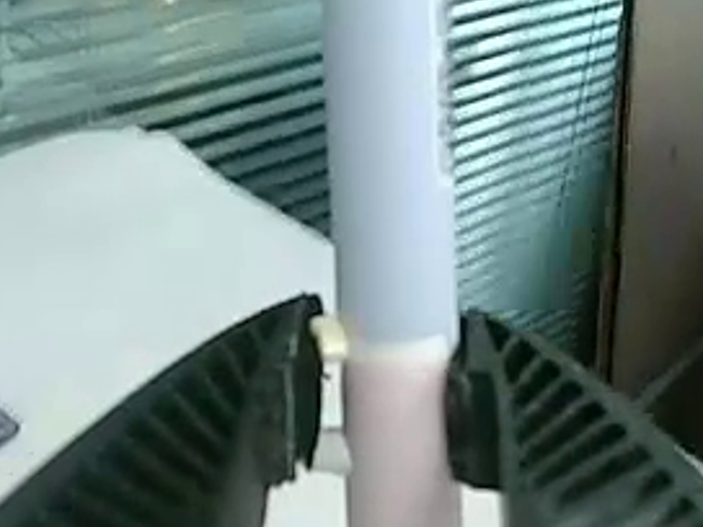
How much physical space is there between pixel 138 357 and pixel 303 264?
12.2 cm

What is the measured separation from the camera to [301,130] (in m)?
1.002

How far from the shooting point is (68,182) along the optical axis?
2.449 feet

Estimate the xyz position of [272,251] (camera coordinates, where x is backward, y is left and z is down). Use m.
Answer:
(-0.694, 0.046, -0.007)

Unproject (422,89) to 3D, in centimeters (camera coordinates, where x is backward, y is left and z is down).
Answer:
(-12.4, -0.8, -1.9)

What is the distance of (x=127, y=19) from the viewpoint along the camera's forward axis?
83.9 cm

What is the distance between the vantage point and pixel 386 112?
0.123 metres

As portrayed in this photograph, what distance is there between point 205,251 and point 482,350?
1.875 ft

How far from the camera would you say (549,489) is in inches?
3.98

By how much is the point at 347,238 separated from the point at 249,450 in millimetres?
31

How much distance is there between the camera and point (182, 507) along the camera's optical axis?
0.324ft

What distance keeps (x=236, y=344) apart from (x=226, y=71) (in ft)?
2.699

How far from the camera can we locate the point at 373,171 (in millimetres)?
125

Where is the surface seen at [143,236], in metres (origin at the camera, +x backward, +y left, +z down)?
(-0.700, 0.123, -0.017)

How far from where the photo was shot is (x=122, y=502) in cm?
9.9

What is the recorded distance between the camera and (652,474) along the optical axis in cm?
10.2
